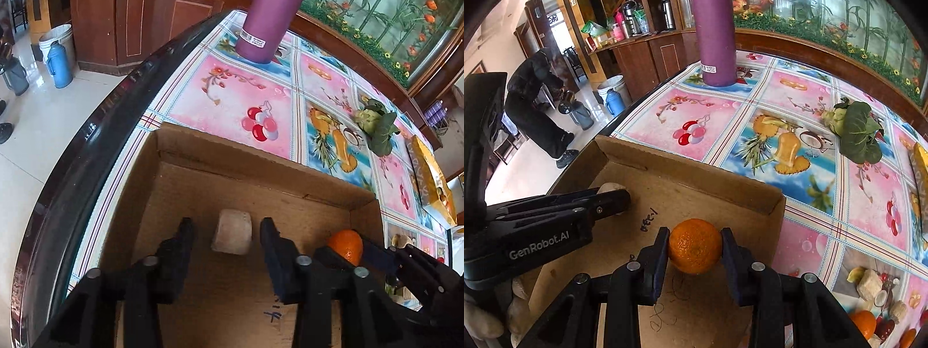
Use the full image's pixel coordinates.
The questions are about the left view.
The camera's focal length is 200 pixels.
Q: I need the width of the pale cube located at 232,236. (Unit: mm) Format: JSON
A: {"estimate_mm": 22}
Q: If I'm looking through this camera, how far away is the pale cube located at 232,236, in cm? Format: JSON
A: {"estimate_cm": 10.9}
